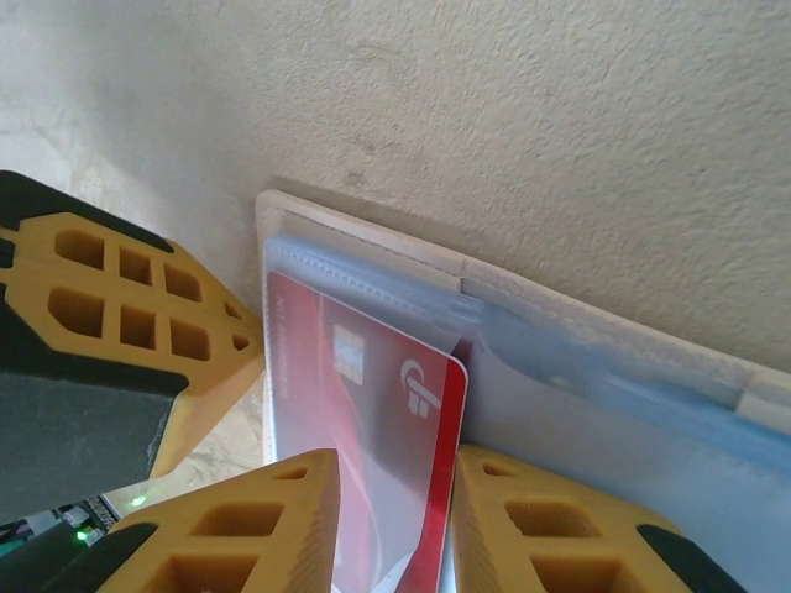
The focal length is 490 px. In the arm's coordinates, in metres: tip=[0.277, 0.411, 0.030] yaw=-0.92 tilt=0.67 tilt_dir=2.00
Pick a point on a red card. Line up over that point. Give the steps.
Red card: at (361, 389)
Going straight down, the gripper lands at: (412, 455)
Error right in the image ~ -0.014 m
Error up in the image ~ 0.010 m
Image right, in the arm's axes = (cos(yaw), sin(yaw)) = (cos(-0.92), sin(-0.92)) = (0.606, -0.796)
Image up, in the arm's axes = (-sin(yaw), cos(yaw)) = (0.796, 0.606)
Move = error right * image right + error up * image up = -0.014 * (0.606, -0.796) + 0.010 * (0.796, 0.606) = (-0.001, 0.017) m
New position = tip + move = (0.277, 0.411) + (-0.001, 0.017) = (0.276, 0.428) m
Distance to move = sqrt((-0.001)**2 + 0.017**2) = 0.017 m
Lined up before moving (within 0.02 m)? 0.017 < 0.02, so yes
